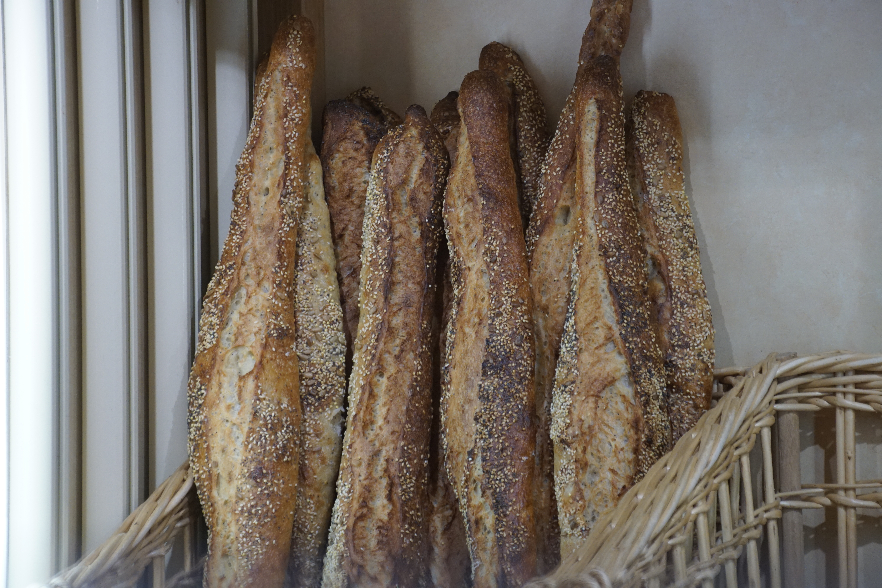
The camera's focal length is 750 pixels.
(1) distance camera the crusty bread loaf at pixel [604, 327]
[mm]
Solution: About 613 mm.
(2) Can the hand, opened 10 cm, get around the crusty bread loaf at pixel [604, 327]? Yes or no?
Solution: Yes.
